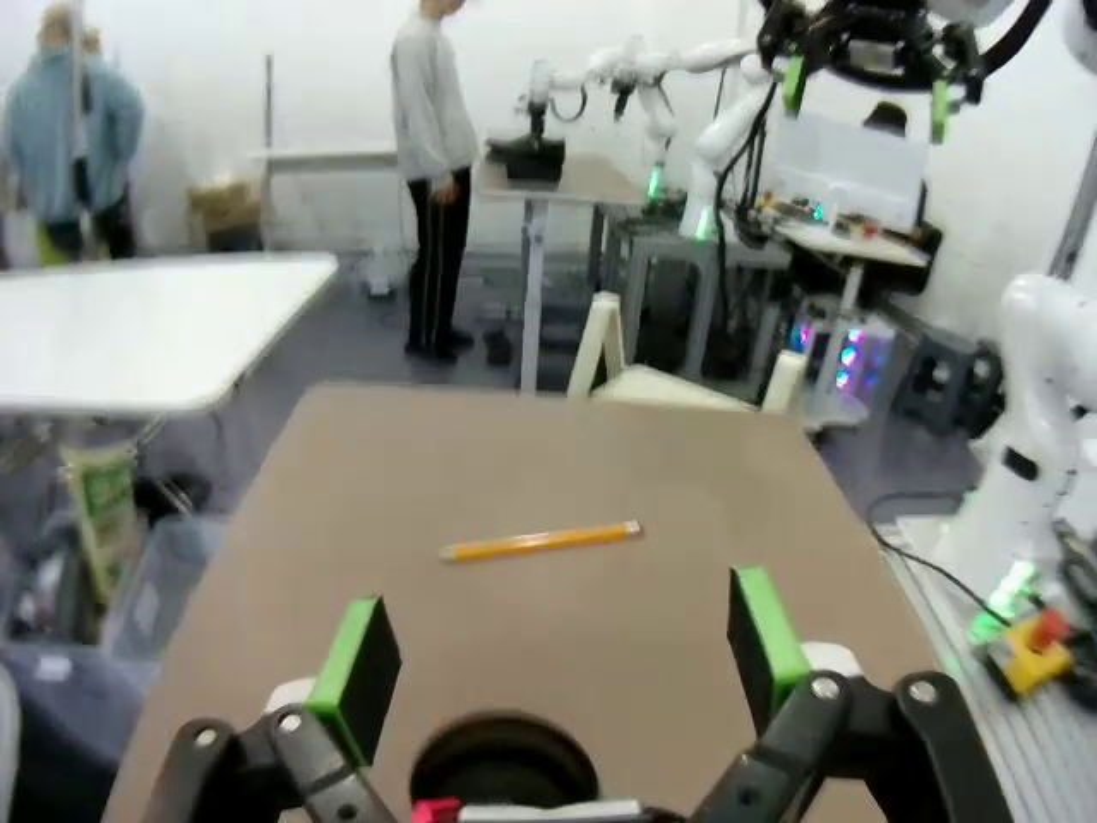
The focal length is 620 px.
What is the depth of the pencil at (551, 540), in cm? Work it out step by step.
True span ≈ 17.8 cm
Edges: (439, 556), (641, 529)
Span in the image = √((641 − 439)² + (556 − 529)²) = 204 px
Distance = focal length × true span / span in the image = 620 × 17.8 / 204 = 54.1 cm
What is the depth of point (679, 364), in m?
2.646
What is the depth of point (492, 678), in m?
0.401
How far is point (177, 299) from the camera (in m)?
0.930
